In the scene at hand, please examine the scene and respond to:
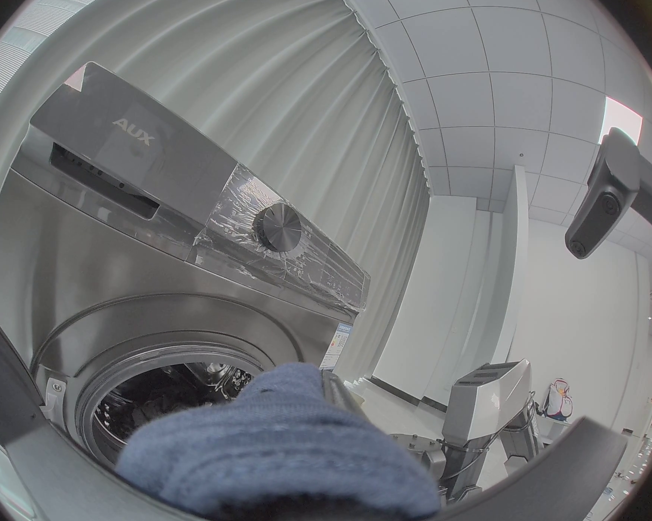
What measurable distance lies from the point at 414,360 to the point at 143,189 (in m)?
2.767

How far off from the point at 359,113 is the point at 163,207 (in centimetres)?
147.0

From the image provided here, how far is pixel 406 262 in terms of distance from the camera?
236.8 cm

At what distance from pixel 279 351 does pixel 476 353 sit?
9.251 ft

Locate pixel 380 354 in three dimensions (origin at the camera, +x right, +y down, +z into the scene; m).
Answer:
(0.730, 1.225, 2.351)

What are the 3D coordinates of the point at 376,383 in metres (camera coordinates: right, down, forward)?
(0.690, 1.618, 2.238)

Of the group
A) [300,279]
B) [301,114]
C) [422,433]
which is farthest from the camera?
[422,433]

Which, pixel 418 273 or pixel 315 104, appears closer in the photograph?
pixel 315 104

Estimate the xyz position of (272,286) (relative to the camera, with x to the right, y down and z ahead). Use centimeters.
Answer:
(-6.9, 3.3, 24.2)

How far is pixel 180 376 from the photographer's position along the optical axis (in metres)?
0.385

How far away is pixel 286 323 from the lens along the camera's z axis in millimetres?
277

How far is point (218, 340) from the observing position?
0.681 feet

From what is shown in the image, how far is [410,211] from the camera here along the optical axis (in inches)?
87.13

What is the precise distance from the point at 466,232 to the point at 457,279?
73.2 cm

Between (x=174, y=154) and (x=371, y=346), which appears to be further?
(x=371, y=346)

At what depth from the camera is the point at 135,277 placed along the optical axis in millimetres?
128

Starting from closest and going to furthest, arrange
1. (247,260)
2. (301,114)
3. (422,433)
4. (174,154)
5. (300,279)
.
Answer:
(174,154) → (247,260) → (300,279) → (301,114) → (422,433)

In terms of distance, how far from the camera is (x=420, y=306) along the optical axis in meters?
2.404

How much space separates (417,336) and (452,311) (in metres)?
0.567

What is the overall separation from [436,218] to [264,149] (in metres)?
2.819

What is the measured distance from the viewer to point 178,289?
0.528 feet

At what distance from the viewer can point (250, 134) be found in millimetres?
660

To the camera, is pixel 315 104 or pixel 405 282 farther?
pixel 405 282
